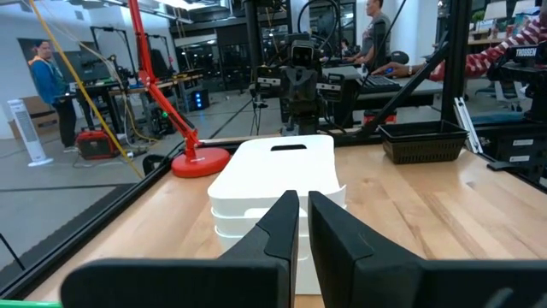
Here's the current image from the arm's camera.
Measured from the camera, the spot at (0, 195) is 9.9 feet away.
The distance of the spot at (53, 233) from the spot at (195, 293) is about 9.1 feet.
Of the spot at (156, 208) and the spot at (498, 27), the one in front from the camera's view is the spot at (156, 208).
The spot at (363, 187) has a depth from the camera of 1.7 feet.
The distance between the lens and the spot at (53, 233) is 7.0 feet.
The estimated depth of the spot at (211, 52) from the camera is 14.8 feet.
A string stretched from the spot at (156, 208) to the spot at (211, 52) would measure 14.6 feet.
